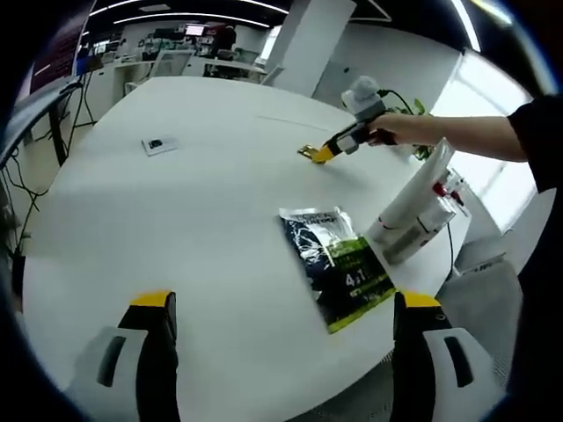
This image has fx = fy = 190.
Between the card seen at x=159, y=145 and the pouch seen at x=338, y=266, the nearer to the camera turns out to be the pouch.
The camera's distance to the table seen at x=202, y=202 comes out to 211 mm.
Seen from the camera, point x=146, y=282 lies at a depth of 125 mm.
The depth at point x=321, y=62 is 2261 mm.
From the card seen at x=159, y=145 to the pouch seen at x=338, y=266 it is 334 mm.
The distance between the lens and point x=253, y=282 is 168 mm.
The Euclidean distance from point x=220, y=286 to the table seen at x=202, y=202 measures 105 mm.
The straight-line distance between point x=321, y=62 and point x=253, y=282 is 3285 mm.
